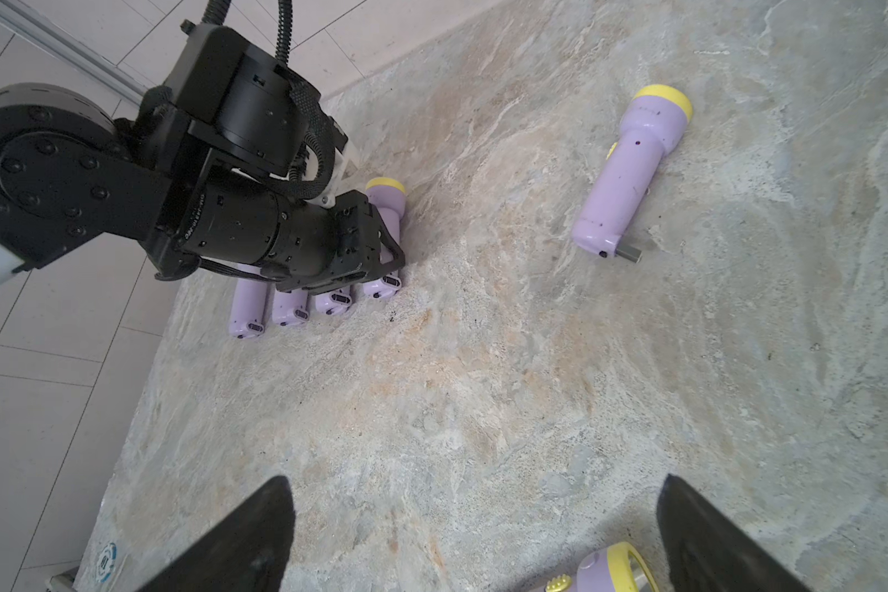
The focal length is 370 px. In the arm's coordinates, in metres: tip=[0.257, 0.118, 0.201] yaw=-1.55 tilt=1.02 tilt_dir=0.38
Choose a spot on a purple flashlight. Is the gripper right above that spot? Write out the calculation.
Purple flashlight: at (657, 116)
Where the gripper would land: (615, 486)
Gap right in the picture ≈ 0.075 m
Gap up in the picture ≈ 0.231 m
Picture right, in the arm's axes = (cos(yaw), sin(yaw)) = (cos(-1.55), sin(-1.55)) = (0.021, -1.000)
Picture up, in the arm's axes = (-sin(yaw), cos(yaw)) = (1.000, 0.021)
Move = gap right × picture right + gap up × picture up = 0.075 × (0.021, -1.000) + 0.231 × (1.000, 0.021) = (0.233, -0.070) m
New position = tip + move = (0.257, 0.118) + (0.233, -0.070) = (0.490, 0.048) m
Length of the move = √(0.233² + (-0.070)²) = 0.243 m
Lined up (within 0.02 m)? 0.243 ≥ 0.02, so no
